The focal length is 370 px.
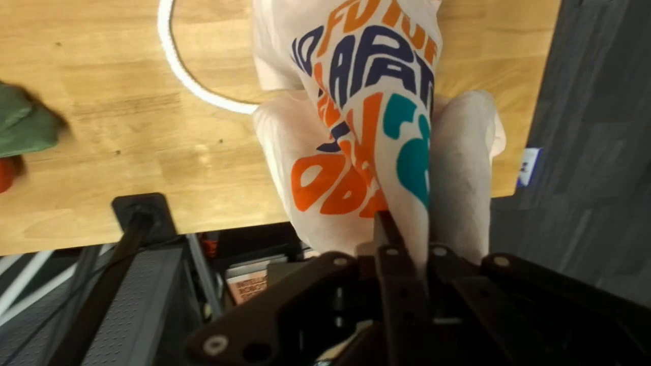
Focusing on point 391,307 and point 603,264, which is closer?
point 391,307

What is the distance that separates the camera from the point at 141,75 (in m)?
0.468

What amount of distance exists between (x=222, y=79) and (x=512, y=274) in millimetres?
441

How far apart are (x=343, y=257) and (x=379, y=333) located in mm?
33

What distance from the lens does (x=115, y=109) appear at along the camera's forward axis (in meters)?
0.486

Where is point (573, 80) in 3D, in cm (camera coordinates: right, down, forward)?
(91.1, -38.8, 138.1)

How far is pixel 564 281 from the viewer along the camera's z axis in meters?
0.110

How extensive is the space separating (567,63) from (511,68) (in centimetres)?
106.8

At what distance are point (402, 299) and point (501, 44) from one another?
499mm

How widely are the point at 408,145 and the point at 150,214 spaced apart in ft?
1.619

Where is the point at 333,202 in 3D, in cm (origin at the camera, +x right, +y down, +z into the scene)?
(0.3, 0.8, 17.7)

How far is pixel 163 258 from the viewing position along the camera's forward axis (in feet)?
4.428

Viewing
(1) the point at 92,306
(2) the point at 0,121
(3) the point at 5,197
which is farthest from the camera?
(3) the point at 5,197

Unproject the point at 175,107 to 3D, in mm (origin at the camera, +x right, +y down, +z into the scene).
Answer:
(-199, -103, 491)

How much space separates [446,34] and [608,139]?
1.445 metres

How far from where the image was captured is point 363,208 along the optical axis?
0.172m

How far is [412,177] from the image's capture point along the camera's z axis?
0.482 feet

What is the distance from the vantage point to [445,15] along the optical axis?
1.527 ft

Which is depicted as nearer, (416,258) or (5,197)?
(416,258)

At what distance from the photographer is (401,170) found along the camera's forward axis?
0.149 m

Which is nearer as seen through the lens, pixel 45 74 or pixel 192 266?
pixel 45 74

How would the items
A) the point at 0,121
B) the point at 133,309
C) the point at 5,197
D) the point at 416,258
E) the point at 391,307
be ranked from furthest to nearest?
the point at 133,309 > the point at 5,197 > the point at 0,121 > the point at 416,258 > the point at 391,307

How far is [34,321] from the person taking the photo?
1.150 meters
